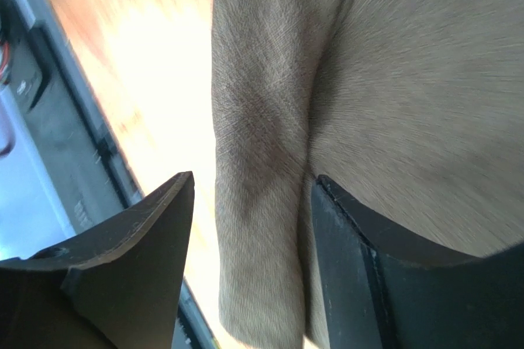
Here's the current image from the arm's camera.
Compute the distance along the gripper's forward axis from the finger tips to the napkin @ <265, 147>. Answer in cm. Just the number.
3.0
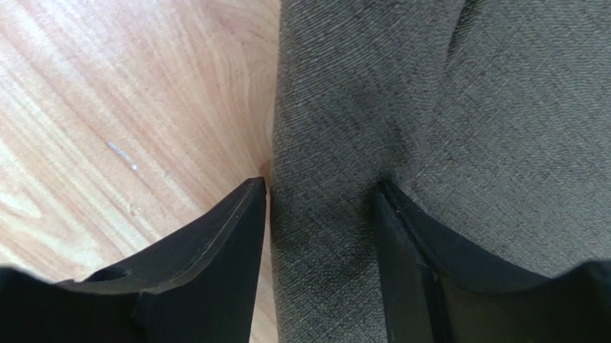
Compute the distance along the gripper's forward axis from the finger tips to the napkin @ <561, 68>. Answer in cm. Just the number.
3.4
